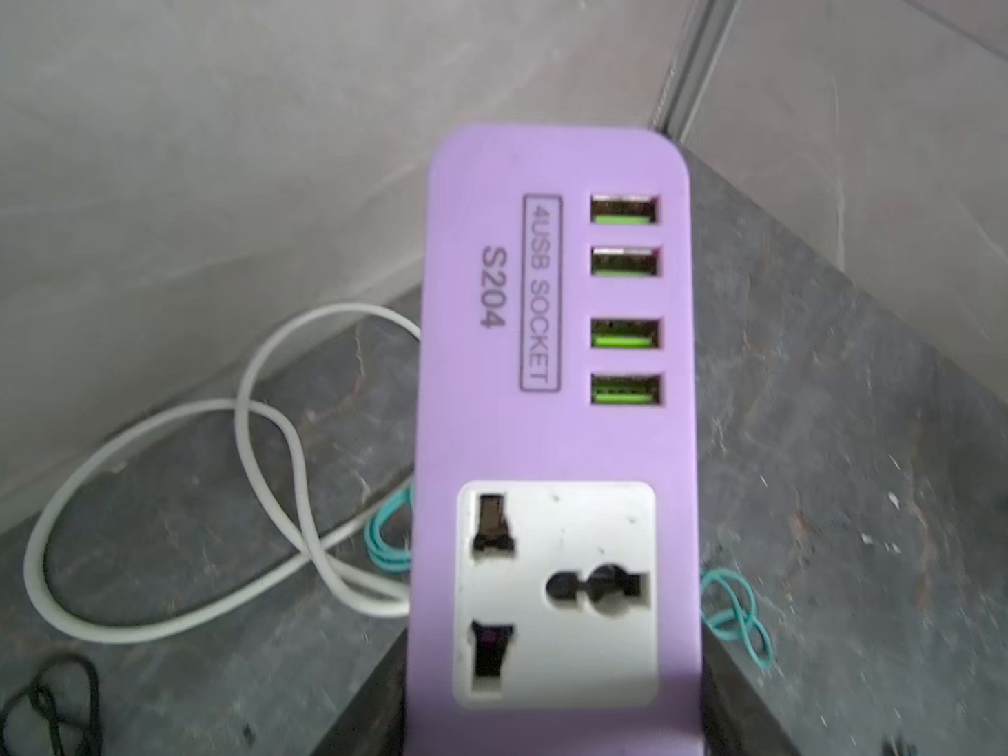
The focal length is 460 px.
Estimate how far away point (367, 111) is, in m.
0.291
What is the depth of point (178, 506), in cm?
27.8
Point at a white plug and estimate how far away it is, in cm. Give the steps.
Position in the image: (556, 544)
Edge pixels: (455, 594), (653, 594)
Span in the image = 653 - 455 = 198 px
Actual span ≈ 3.3 cm
Distance = focal length · actual span / span in the image = 460 · 3.3 / 198 = 7.7 cm
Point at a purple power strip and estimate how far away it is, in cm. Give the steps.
Position in the image: (510, 417)
Edge pixels: (415, 476), (696, 476)
Span in the image = 696 - 415 = 281 px
Actual span ≈ 4.8 cm
Distance = focal length · actual span / span in the image = 460 · 4.8 / 281 = 7.9 cm
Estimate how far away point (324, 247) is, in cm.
33.4
